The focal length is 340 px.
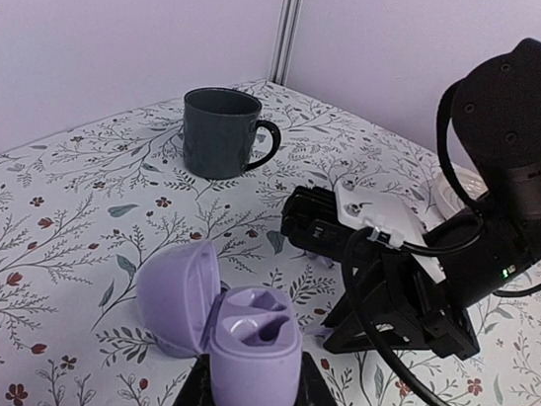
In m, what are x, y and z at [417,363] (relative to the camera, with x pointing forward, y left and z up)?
(0.239, -0.122, -0.132)

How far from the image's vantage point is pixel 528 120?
10.5cm

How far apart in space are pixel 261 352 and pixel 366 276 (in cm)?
16.7

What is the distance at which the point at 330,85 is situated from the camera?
74.4cm

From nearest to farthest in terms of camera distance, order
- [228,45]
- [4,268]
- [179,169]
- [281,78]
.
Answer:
1. [4,268]
2. [179,169]
3. [228,45]
4. [281,78]

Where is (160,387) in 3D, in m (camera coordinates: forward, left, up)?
(0.191, 0.071, -0.122)

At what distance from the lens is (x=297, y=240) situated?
169mm

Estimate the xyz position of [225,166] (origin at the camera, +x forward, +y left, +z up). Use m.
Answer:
(0.383, 0.052, 0.042)

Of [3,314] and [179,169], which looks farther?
[179,169]

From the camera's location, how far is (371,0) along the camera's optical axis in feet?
1.974

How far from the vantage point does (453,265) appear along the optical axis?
6.83 inches

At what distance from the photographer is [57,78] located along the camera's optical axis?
37.8 centimetres

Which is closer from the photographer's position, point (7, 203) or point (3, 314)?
point (3, 314)

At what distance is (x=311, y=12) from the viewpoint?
2.270 feet

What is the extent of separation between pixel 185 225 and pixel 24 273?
161mm

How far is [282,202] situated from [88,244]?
0.704 ft

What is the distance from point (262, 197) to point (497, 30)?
1.817 feet

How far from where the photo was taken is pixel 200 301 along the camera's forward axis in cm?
7.5

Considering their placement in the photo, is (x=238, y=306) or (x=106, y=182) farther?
(x=106, y=182)

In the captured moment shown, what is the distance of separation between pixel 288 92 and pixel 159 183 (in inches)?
17.93

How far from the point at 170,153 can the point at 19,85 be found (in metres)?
0.232

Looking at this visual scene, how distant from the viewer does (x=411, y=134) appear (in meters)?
0.677

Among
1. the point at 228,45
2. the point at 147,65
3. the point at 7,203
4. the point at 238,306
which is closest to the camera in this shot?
the point at 238,306
